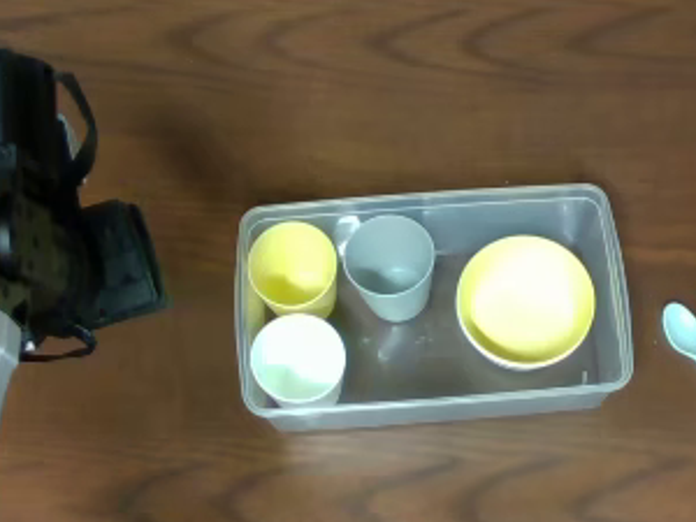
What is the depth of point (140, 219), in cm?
65.1
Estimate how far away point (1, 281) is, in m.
0.457
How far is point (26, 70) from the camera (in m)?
0.528
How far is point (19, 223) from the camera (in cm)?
46.4
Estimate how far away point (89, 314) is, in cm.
62.2
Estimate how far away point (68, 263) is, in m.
0.561
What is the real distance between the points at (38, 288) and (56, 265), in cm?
1.8
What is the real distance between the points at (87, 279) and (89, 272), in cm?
0.5
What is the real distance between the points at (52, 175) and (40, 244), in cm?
6.6
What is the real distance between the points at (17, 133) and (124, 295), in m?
0.128
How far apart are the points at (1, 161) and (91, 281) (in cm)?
11.4
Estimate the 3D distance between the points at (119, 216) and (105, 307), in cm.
5.4
